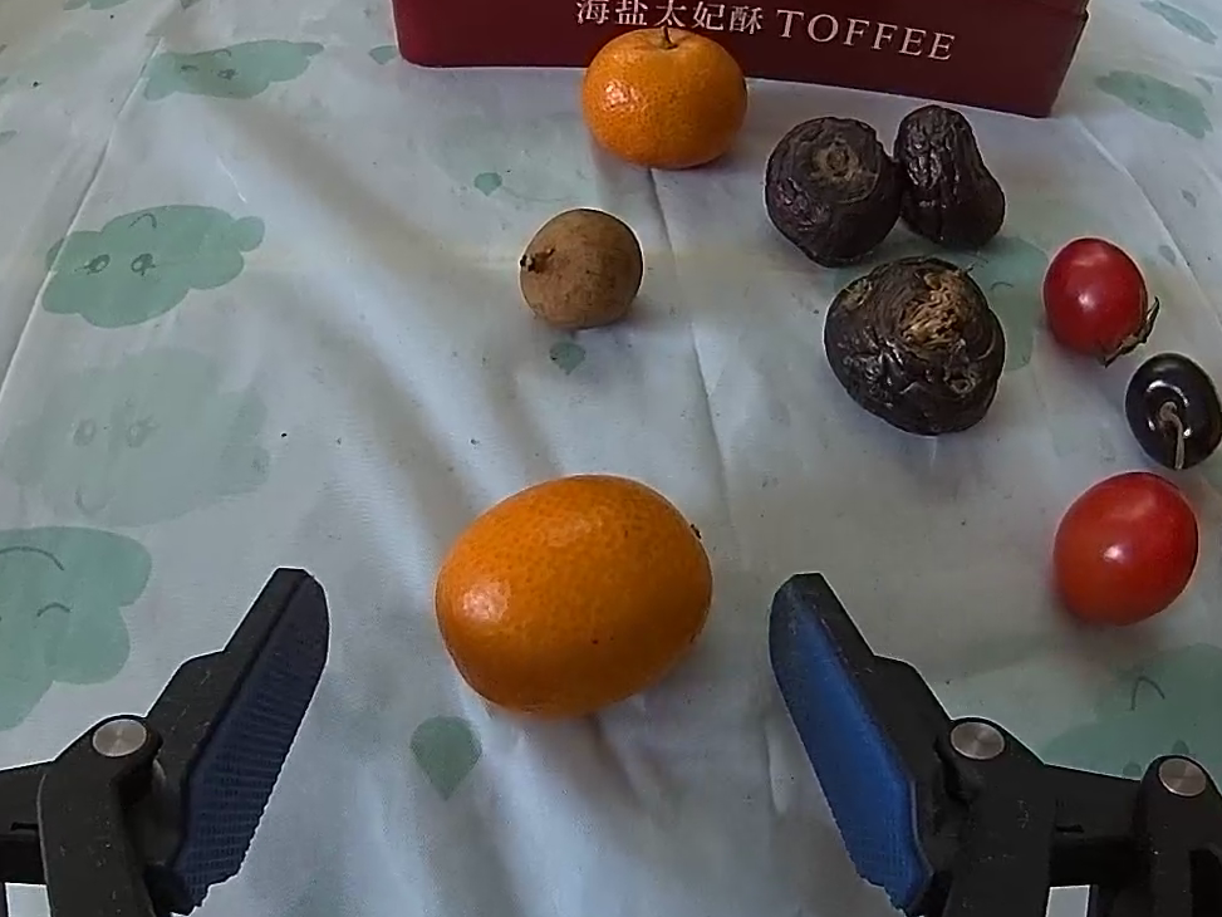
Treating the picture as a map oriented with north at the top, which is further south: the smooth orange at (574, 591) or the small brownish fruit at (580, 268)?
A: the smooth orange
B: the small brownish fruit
A: the smooth orange
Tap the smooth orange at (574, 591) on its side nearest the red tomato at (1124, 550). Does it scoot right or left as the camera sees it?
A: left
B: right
A: left
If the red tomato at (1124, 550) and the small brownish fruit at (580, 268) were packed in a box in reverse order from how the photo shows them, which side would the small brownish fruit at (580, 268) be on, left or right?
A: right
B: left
A: right
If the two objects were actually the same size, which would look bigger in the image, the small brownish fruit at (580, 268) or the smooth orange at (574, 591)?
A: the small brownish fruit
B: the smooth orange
B: the smooth orange
